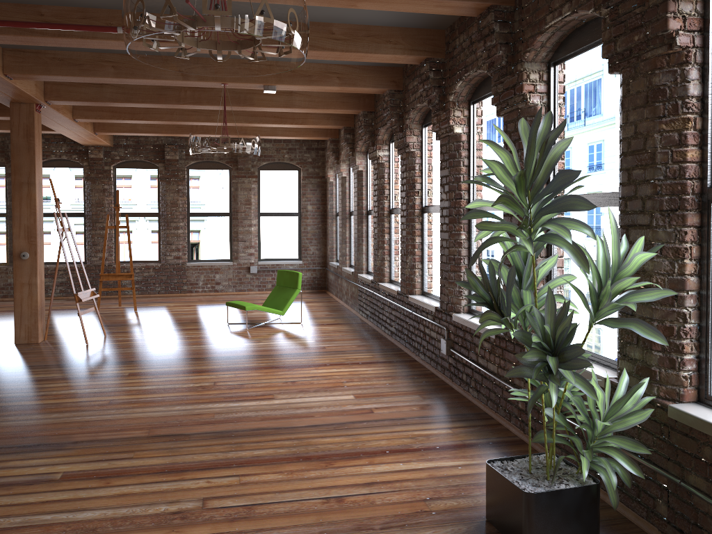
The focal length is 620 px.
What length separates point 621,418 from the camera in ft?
9.61

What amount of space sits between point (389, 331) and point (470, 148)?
3.23 metres

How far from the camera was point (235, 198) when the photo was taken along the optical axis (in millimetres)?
13175

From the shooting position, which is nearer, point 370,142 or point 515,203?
point 515,203

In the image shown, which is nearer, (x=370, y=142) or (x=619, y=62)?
(x=619, y=62)

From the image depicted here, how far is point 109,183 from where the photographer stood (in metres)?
12.7

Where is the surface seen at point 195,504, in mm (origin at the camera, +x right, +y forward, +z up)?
(-898, 3435, -1483)

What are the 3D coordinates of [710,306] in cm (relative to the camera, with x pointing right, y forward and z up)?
(169, 293, -33)

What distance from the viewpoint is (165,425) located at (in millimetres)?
4751

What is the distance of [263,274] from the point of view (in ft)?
43.7

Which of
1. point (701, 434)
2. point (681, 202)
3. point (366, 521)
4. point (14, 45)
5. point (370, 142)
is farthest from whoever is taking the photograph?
point (370, 142)

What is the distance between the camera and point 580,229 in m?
2.80

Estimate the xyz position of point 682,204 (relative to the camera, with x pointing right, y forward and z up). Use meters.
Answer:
(1.57, 2.97, 0.16)

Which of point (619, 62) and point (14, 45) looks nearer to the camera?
point (619, 62)

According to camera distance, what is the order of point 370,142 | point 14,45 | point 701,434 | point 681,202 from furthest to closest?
1. point 370,142
2. point 14,45
3. point 681,202
4. point 701,434

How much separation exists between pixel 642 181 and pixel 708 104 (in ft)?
1.54

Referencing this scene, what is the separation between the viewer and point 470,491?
3.59 meters

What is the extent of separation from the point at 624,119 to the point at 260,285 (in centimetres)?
1073

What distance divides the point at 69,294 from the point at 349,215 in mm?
5979

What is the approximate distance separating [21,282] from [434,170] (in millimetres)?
5420

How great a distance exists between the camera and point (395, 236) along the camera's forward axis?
8.47 m

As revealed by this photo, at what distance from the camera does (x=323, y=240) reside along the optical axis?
1355cm

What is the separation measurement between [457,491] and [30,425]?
10.9ft
